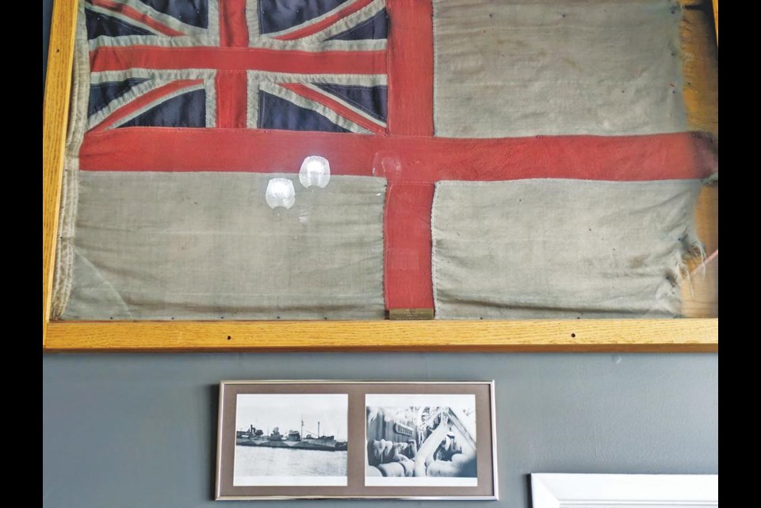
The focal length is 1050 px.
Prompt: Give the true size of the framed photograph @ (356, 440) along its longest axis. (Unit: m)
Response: 0.62

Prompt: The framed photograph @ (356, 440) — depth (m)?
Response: 2.36

